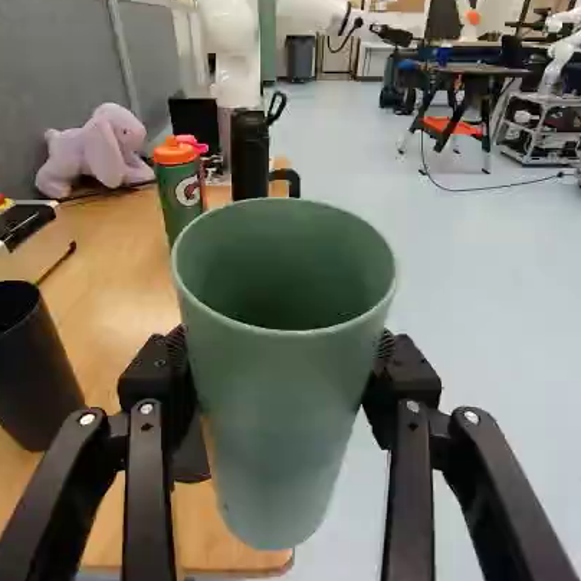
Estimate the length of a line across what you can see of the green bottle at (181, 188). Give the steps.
True size: about 7.7 cm
Opposite edges: (158, 192), (204, 185)
Size in the image = sqrt((204 - 158)^2 + (192 - 185)^2) = 47 px
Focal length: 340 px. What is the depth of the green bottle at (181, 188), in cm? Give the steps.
Distance = focal length * true size / size in the image = 340 * 7.7 / 47 = 55.7 cm
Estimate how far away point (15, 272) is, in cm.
53.0
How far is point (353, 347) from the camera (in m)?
0.10
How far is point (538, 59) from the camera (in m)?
4.33
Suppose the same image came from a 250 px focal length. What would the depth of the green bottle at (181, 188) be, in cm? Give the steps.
Distance = focal length * true size / size in the image = 250 * 7.7 / 47 = 41.0 cm
